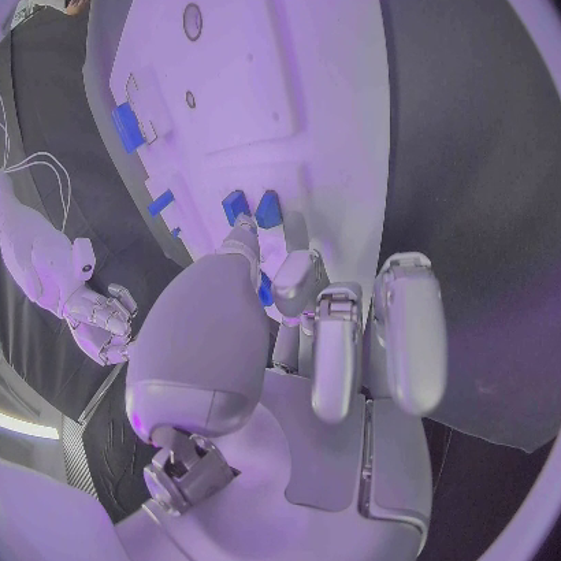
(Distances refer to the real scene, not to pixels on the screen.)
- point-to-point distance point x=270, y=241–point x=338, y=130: 10 centimetres
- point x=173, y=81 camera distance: 11 centimetres
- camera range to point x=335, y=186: 11 centimetres
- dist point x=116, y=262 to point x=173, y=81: 121 centimetres
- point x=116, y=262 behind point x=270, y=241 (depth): 71 centimetres
